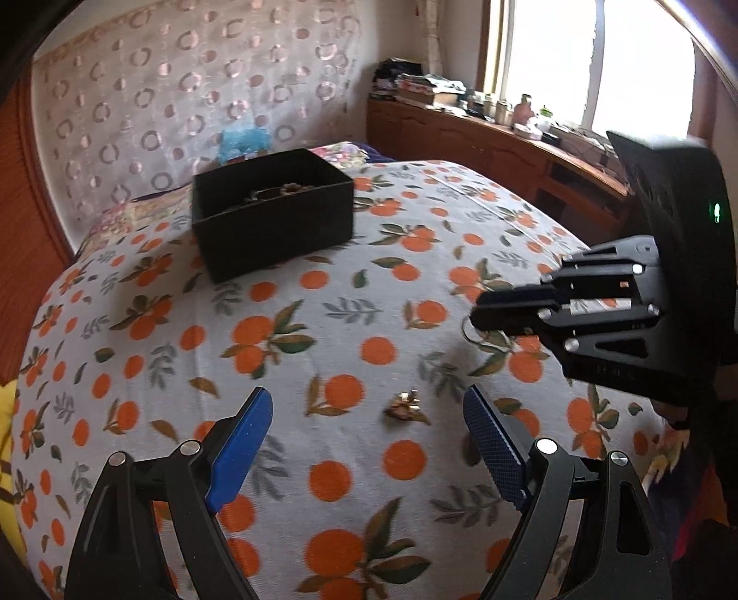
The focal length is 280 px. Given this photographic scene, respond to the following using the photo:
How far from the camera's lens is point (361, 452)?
12.7cm

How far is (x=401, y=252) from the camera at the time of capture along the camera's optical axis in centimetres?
23.6

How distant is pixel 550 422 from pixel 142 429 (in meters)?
0.245

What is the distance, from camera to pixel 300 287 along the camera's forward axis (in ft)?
0.661

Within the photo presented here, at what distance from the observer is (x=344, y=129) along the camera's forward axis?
72.51 inches

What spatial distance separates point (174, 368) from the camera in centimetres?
14.8

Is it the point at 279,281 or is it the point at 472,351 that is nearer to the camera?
the point at 472,351

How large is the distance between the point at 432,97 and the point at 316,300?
68.99 inches

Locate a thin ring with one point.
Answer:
(472,333)

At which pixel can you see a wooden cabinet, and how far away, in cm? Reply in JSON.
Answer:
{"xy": [498, 143], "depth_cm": 110.9}

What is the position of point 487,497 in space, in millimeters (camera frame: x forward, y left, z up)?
(110, -59, -91)

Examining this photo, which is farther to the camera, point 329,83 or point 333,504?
point 329,83

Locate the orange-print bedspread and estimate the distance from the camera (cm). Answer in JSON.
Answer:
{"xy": [322, 300], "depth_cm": 19.4}

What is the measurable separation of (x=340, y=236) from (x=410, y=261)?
62 mm

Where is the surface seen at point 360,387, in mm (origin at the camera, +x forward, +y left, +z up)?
(152, 5, -40)

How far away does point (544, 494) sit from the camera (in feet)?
0.161

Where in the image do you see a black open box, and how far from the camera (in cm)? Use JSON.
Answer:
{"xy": [272, 216], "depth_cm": 18.7}

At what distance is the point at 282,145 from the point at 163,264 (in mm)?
1947

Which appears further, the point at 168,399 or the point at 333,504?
the point at 168,399

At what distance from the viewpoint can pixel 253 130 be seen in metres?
1.540

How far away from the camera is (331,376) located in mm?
155
